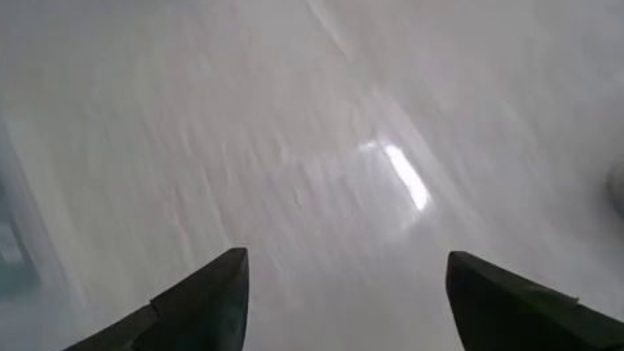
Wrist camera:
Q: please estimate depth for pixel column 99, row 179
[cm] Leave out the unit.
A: 33.8
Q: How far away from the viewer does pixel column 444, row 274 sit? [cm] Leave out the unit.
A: 28.9
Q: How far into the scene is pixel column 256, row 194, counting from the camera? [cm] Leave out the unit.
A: 31.9
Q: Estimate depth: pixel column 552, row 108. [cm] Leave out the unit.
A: 30.9
